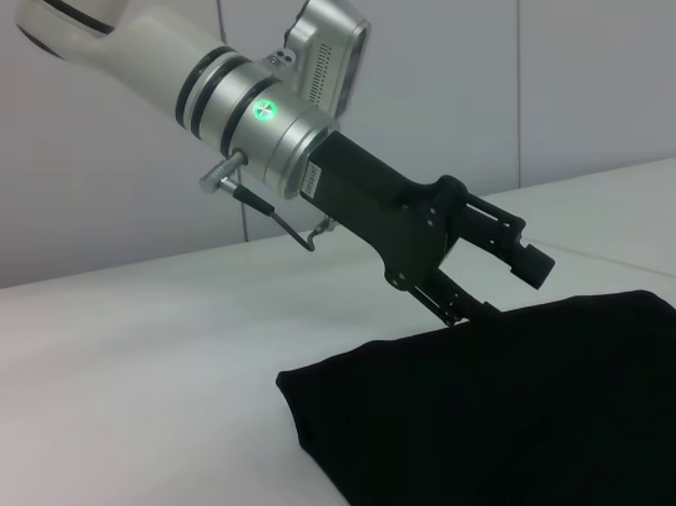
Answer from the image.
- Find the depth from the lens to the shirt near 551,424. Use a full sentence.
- The camera sees the shirt near 551,424 at a depth of 0.381 metres.
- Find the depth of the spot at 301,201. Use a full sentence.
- The camera sees the spot at 301,201 at a depth of 0.931 metres.
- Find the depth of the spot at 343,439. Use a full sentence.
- The camera sees the spot at 343,439 at a depth of 0.382 metres.
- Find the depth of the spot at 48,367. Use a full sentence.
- The camera sees the spot at 48,367 at a depth of 0.535 metres.
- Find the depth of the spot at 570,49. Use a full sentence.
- The camera sees the spot at 570,49 at a depth of 1.021 metres.
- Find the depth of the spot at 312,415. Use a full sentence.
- The camera sees the spot at 312,415 at a depth of 0.410 metres.
